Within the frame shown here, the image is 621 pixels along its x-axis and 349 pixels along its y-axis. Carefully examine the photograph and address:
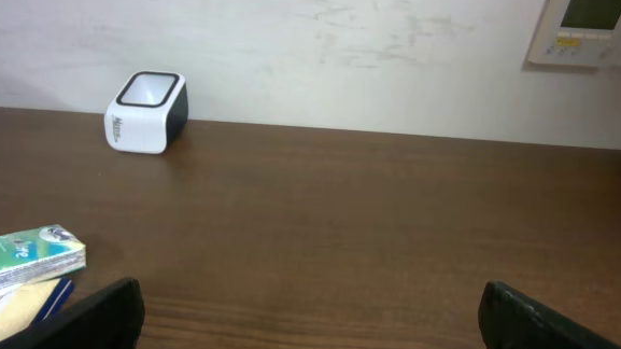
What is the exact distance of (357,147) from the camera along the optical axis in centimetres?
57.8

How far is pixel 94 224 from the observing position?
1.223 feet

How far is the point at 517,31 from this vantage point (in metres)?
0.56

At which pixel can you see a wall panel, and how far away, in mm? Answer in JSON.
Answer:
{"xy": [592, 21], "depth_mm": 553}

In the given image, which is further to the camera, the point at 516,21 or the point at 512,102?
the point at 512,102

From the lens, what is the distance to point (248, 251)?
1.153 ft

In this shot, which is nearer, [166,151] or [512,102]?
[166,151]

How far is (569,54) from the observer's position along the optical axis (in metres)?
0.58

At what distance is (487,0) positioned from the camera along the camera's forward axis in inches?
21.37

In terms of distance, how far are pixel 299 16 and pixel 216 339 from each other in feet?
1.58

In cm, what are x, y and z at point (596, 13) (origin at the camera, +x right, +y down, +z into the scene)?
(45.5, -25.6, 54.7)

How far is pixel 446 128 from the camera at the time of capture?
2.124ft

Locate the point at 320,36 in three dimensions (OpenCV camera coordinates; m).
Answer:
(0.016, -0.228, 0.572)

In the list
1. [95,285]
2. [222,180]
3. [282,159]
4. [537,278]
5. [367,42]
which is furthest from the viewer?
[367,42]

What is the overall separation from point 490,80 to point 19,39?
80.6 cm

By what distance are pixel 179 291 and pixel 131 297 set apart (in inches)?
9.28

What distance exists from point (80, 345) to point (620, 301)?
428 mm

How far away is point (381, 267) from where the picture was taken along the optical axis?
0.34 metres
